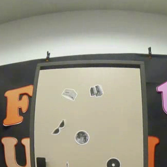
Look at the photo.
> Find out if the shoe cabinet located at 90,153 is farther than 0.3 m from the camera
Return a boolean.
true
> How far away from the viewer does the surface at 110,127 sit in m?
0.495 m
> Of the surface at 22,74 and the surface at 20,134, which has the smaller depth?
the surface at 20,134
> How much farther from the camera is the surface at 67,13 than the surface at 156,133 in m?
1.032 m
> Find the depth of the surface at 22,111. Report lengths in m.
1.134 m
